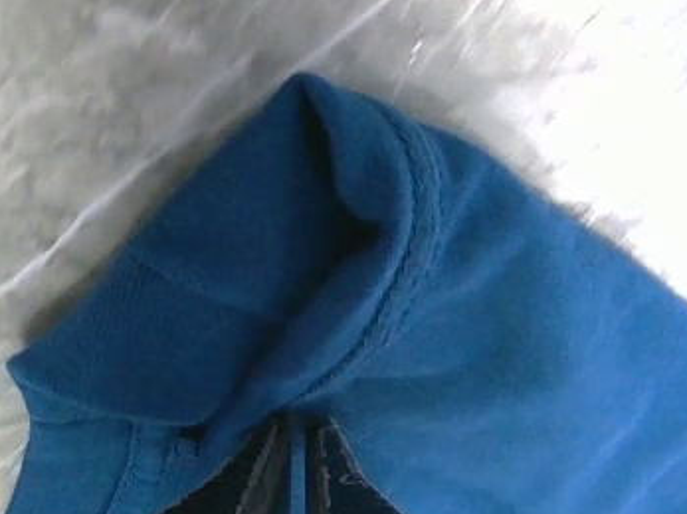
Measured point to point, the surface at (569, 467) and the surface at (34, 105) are 14.5 cm apart.
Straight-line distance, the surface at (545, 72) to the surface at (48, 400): 9.8 cm.
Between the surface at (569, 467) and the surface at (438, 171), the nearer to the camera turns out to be the surface at (438, 171).
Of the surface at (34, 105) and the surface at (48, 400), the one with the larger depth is the surface at (48, 400).
